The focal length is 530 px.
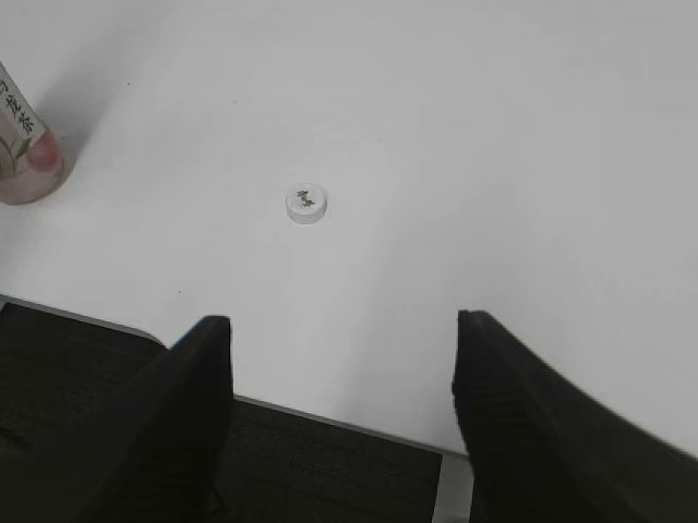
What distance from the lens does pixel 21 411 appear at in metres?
1.105

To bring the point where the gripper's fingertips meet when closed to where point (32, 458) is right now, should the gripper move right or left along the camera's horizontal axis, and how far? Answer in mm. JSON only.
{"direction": "left", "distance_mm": 40}

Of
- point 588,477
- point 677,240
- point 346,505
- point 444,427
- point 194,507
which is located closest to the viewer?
point 588,477

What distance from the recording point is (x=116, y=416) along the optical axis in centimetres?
7.9

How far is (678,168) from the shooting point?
1.414ft

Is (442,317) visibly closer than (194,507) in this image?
No

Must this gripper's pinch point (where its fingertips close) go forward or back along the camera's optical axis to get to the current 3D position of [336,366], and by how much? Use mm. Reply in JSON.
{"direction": "forward", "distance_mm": 227}

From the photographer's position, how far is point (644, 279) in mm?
383

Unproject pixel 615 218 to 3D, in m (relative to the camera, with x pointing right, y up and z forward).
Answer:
(0.199, 0.017, 0.407)

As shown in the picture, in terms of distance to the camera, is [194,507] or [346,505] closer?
[194,507]

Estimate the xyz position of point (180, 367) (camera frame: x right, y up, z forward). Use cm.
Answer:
(-2.9, -2.2, 9.2)

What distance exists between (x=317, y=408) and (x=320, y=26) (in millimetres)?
348

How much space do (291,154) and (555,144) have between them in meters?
0.216

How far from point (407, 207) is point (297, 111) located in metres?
0.130

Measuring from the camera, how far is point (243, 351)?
0.352 m

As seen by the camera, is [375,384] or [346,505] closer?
[375,384]

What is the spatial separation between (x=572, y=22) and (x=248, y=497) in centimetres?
96.1

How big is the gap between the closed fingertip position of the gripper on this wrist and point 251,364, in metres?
0.242

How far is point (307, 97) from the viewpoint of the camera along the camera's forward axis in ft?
1.509

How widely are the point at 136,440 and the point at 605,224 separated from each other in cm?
39.9

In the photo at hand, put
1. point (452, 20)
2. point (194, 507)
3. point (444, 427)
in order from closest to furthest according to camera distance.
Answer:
point (194, 507), point (444, 427), point (452, 20)

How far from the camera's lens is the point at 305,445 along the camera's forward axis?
1076 mm

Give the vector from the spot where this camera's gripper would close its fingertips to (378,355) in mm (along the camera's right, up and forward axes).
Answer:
(19, -50, 231)

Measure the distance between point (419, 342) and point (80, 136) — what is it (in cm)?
31.4

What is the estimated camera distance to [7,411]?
1105 mm

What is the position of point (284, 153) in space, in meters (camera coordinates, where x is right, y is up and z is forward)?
(-0.054, 0.071, 0.431)

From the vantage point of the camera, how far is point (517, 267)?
15.18 inches
